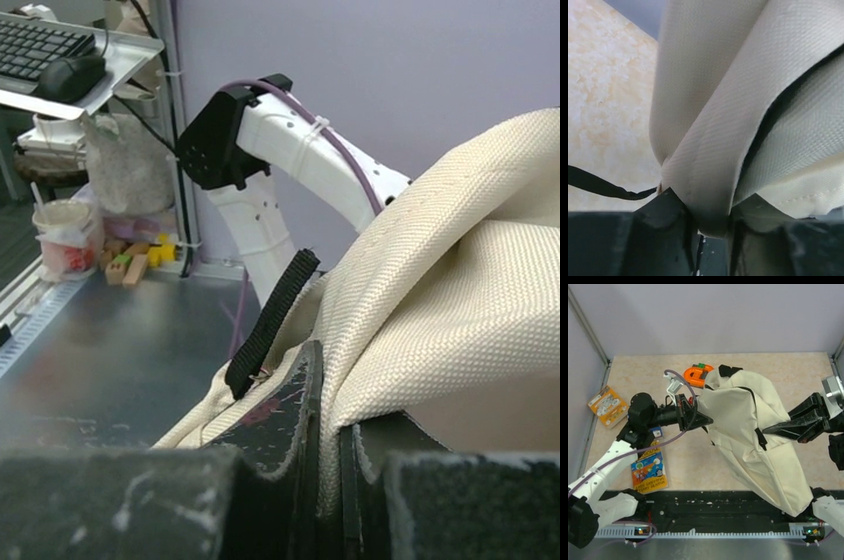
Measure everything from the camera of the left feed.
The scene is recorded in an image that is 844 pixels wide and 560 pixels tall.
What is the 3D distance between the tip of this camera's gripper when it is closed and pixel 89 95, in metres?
0.643

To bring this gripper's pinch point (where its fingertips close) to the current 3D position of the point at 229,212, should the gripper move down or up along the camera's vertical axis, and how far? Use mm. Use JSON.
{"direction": "up", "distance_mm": 99}

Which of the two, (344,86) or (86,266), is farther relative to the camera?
(86,266)

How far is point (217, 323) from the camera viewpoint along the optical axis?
0.871m

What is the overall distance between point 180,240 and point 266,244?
43.5cm

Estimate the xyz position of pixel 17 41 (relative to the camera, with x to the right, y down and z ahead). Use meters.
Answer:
(-0.348, -0.320, 0.725)

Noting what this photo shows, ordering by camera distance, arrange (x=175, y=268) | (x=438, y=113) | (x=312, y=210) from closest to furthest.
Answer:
(x=438, y=113) < (x=312, y=210) < (x=175, y=268)

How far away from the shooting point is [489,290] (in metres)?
0.105

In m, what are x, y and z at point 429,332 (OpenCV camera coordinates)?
(0.031, 0.011, 0.100)

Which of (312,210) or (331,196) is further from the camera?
(312,210)

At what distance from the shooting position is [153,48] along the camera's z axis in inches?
28.62

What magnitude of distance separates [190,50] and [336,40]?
0.744 feet

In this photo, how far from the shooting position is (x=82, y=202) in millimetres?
950

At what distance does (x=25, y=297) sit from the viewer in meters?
0.942

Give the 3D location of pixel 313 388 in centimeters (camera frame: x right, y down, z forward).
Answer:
(0.7, 2.3, 10.6)

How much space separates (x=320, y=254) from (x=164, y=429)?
17.03 inches

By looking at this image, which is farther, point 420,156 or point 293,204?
point 293,204

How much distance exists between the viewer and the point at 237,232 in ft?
1.971

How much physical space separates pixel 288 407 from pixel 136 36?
0.770 m

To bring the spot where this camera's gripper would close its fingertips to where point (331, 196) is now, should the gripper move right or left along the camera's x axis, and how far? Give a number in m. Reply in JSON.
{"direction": "right", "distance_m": 0.036}

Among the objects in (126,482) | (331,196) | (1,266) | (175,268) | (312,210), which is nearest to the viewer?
(126,482)

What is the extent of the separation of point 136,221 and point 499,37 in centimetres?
70.0

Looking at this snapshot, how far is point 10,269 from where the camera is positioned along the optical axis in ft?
8.007

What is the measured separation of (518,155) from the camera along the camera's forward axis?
122 millimetres

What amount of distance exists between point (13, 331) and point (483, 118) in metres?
0.822

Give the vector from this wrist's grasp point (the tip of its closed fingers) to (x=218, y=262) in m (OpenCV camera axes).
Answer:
(-0.130, -0.054, 0.849)

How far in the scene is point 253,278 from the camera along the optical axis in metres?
0.627
